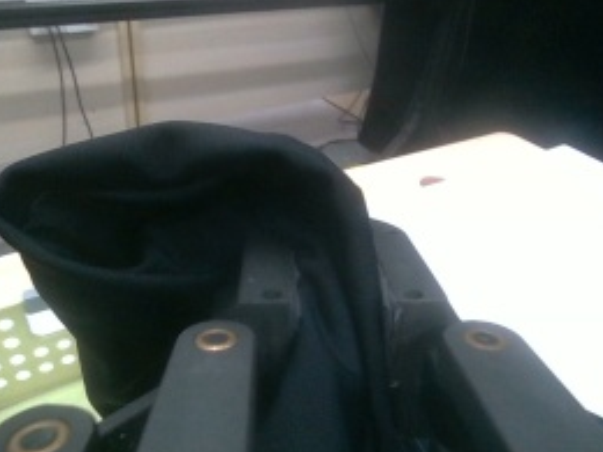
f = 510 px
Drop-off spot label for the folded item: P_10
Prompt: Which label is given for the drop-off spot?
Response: P_10

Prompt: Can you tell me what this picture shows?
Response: A dark gripper is holding a piece of black fabric above a bright white surface, with a pale wall and some cables behind.

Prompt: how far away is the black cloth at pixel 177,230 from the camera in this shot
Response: 11.3 centimetres

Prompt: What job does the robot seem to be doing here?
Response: It seems to be picking up or moving a piece of fabric.

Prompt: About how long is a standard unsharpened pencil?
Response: A standard unsharpened pencil is about 19 centimetres long.

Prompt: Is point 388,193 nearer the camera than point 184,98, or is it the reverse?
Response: point 388,193

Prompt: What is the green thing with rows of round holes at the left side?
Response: A perforated green basket or tray

